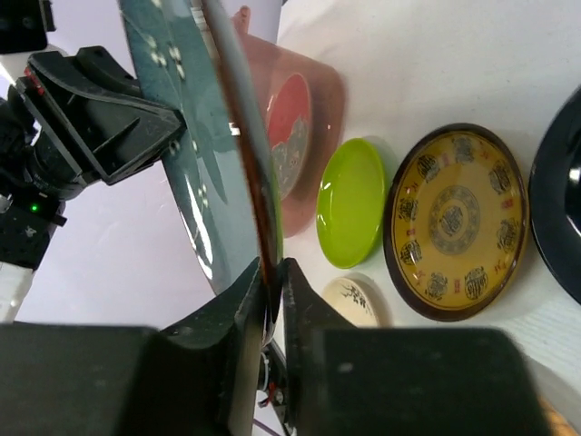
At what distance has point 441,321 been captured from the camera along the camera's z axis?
265mm

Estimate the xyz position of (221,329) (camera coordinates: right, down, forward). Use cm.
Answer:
(-1.5, 2.2, 7.4)

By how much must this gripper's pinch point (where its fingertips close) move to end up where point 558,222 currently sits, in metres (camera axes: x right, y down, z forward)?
(0.156, -0.017, 0.047)

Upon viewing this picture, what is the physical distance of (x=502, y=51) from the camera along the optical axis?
0.845 ft

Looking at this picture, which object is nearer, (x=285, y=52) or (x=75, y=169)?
(x=75, y=169)

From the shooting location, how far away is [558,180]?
0.199m

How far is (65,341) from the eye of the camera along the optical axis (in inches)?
1.30

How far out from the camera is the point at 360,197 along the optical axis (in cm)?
40.8

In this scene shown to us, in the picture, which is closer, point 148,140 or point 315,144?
point 148,140

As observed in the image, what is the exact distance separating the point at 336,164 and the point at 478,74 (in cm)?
20.4

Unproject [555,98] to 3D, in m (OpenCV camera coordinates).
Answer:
(0.166, -0.078, 0.220)

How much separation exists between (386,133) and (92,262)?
71.7 centimetres

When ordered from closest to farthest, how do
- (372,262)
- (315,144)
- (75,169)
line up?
1. (75,169)
2. (372,262)
3. (315,144)

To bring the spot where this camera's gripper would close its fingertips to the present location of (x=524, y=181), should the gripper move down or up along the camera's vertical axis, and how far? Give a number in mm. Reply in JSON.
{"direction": "up", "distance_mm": 42}

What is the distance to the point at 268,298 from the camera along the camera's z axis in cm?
9.6

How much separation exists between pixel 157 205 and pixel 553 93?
0.770m

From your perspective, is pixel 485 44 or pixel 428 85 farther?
pixel 428 85

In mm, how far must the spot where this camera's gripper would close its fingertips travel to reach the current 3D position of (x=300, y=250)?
428

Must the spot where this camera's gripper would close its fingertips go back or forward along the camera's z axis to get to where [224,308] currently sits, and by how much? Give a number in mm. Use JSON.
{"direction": "back", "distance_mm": 61}

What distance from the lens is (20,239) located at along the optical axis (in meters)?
0.337

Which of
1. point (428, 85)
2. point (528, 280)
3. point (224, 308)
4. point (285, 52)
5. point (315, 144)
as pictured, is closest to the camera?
point (224, 308)

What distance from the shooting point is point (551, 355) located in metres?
0.208

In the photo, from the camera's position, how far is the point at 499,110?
0.255 m

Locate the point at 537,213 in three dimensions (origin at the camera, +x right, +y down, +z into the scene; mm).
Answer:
(144, -6, 205)

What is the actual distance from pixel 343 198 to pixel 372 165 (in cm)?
7.0

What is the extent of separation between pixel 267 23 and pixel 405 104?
611 mm

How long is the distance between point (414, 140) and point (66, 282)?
0.794 meters
